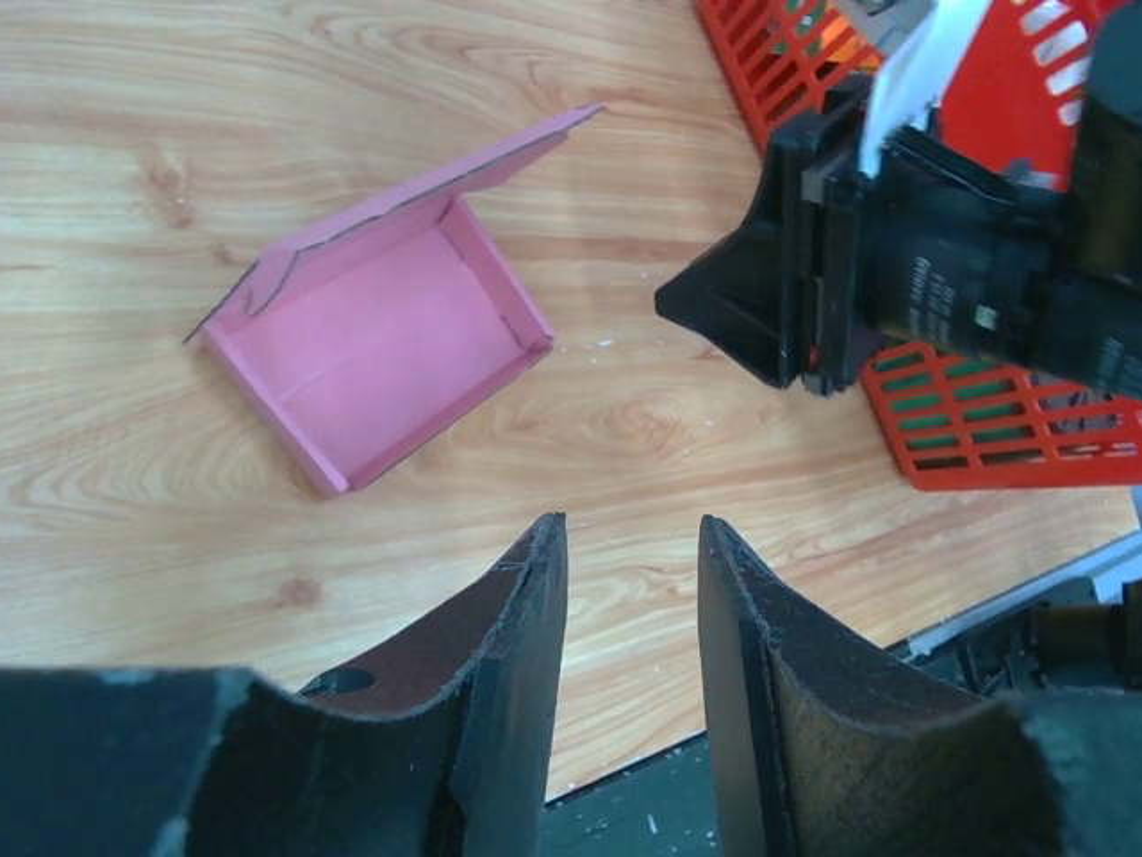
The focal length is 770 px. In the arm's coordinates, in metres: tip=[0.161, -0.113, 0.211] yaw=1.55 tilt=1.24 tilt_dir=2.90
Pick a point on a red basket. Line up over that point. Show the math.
Red basket: at (989, 427)
Going straight down, the gripper lands at: (353, 594)
Error right in the image ~ 0.345 m
Error up in the image ~ 0.114 m
Image right, in the arm's axes = (cos(yaw), sin(yaw)) = (cos(1.55), sin(1.55)) = (0.021, 1.000)
Image up, in the arm's axes = (-sin(yaw), cos(yaw)) = (-1.000, 0.021)
Move = error right * image right + error up * image up = 0.345 * (0.021, 1.000) + 0.114 * (-1.000, 0.021) = (-0.107, 0.347) m
Target = tip + move = (0.161, -0.113) + (-0.107, 0.347) = (0.054, 0.234) m
Distance to move = sqrt((-0.107)**2 + 0.347**2) = 0.363 m
Lined up before the move (within 0.02 m)? 0.363 >= 0.02, so no
